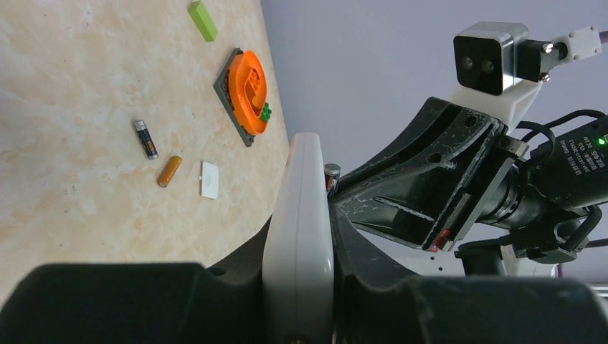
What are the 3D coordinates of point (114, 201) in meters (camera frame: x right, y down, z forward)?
(-0.180, 0.027, 0.284)

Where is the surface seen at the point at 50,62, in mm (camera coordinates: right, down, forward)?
(-205, -87, 242)

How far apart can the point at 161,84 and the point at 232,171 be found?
18.1 centimetres

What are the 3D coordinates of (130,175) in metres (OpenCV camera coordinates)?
(-0.177, 0.003, 0.305)

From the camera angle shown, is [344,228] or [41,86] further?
[41,86]

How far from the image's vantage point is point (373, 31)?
2.400 feet

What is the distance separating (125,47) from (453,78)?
0.673m

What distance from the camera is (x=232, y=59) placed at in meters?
0.543

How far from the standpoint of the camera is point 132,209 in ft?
0.994

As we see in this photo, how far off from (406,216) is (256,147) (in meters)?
0.421

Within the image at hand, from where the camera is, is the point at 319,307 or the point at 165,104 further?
the point at 165,104

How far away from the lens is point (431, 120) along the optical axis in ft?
0.722

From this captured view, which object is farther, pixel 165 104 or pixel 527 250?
pixel 165 104

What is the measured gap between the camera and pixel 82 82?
26.6 cm

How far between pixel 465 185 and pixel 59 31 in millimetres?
339

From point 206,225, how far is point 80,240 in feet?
0.574

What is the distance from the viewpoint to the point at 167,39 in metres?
0.381

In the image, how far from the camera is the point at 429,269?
527 mm

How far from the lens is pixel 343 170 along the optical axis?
843mm

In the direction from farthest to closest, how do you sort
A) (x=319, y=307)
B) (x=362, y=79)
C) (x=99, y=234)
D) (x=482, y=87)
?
(x=362, y=79) → (x=99, y=234) → (x=482, y=87) → (x=319, y=307)

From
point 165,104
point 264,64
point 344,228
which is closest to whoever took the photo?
point 344,228

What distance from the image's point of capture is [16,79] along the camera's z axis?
0.718 ft

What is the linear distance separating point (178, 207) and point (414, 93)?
0.607 m
